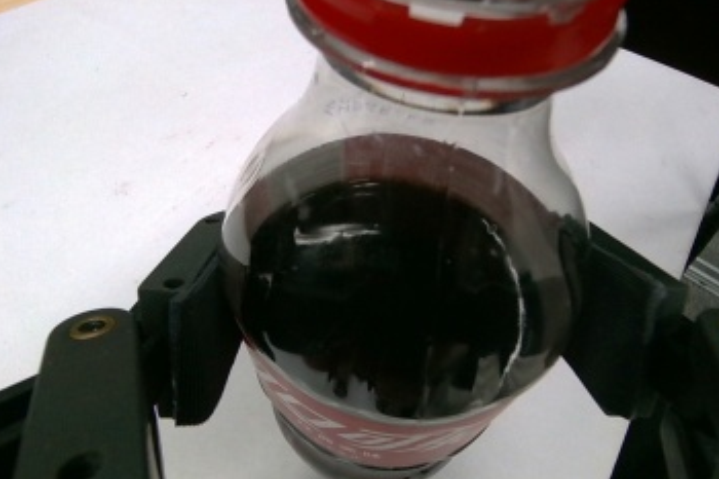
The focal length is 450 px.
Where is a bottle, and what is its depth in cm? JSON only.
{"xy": [403, 235], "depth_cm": 6.7}
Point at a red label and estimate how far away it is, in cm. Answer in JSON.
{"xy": [391, 443], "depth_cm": 8.4}
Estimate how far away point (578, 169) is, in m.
0.30
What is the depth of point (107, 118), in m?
0.28
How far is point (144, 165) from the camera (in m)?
0.26
